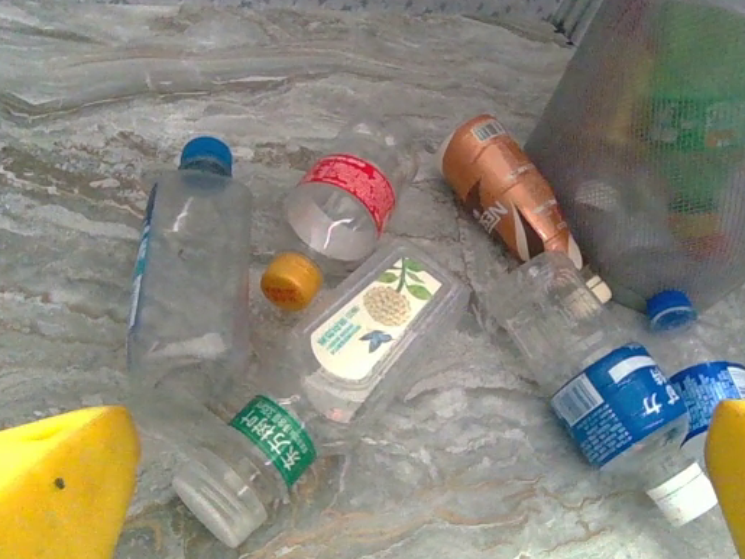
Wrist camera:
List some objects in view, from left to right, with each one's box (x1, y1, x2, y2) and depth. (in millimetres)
clear plastic bottle: [127, 138, 252, 404], 245 mm
clear plastic bottle: [174, 242, 470, 547], 263 mm
clear plastic bottle: [262, 119, 418, 310], 322 mm
brown Nescafe can: [437, 114, 583, 269], 407 mm
clear plastic bottle: [488, 253, 716, 526], 301 mm

